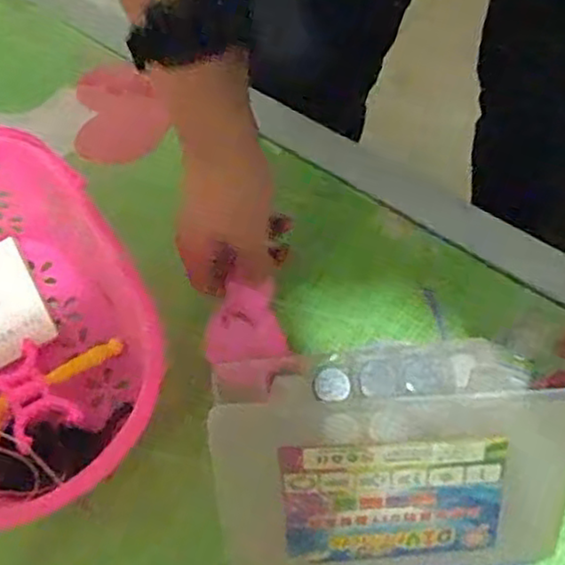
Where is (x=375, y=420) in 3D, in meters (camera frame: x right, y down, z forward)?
(0.060, 0.092, 0.490)

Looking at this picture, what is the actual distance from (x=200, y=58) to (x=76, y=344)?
0.25 m

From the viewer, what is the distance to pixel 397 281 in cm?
57.4

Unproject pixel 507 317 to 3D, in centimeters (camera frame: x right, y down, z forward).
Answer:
(16.8, 2.5, 55.7)

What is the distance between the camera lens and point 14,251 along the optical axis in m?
0.53

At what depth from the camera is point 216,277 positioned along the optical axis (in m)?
0.47

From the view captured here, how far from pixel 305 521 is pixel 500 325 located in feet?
0.76

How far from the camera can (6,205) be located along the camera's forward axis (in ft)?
1.68

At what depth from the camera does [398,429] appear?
48.7 cm

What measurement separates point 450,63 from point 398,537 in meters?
0.53

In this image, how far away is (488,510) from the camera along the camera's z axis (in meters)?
0.43

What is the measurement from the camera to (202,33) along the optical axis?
15.01 inches

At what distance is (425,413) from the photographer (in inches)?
19.33

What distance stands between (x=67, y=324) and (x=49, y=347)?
2.4 cm

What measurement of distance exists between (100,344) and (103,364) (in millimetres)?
19

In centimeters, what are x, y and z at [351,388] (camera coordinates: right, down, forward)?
(4.5, 7.3, 50.0)

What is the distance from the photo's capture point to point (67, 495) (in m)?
0.38
